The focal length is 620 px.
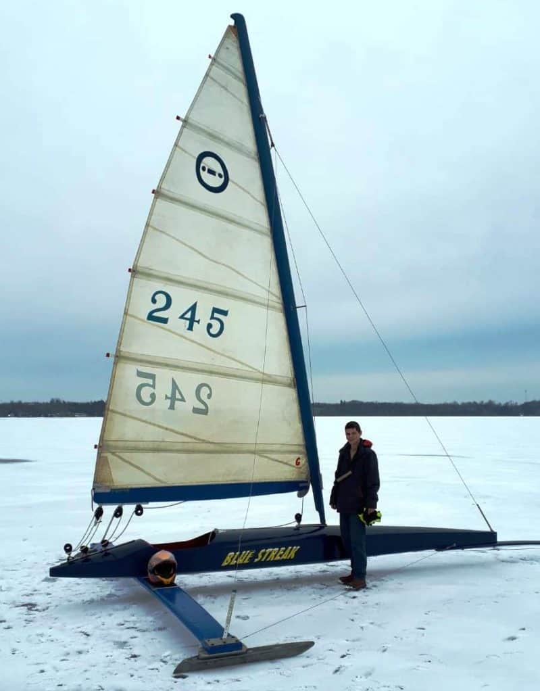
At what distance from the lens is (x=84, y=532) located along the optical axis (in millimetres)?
6453

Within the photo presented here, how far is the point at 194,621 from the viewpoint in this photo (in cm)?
340

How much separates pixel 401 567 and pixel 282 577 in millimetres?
1021

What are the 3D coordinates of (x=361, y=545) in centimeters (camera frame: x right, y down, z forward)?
(67, 146, 454)

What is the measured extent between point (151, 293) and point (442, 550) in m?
3.06

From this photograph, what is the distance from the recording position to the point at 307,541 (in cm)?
464

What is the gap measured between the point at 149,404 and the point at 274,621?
66.0 inches

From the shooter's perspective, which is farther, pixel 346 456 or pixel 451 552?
pixel 451 552

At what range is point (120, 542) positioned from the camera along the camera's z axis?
243 inches

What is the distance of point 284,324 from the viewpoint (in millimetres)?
5023

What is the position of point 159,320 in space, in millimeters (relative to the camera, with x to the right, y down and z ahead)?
(-802, -179, 4523)

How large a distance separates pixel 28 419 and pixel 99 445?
233 ft

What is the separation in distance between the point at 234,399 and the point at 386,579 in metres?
1.83

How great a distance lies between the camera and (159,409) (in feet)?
14.8

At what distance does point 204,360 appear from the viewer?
4680 millimetres

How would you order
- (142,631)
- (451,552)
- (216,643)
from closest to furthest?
1. (216,643)
2. (142,631)
3. (451,552)

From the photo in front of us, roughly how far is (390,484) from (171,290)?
685 cm

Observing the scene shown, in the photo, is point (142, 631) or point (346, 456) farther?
point (346, 456)

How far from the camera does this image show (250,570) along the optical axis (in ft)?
17.1

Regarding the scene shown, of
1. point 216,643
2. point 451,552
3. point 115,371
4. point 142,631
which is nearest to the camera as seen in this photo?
point 216,643

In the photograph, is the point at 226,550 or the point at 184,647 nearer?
the point at 184,647

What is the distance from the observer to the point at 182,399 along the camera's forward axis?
15.0 ft

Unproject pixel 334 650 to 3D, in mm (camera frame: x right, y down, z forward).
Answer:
(342, 1626, 3311)
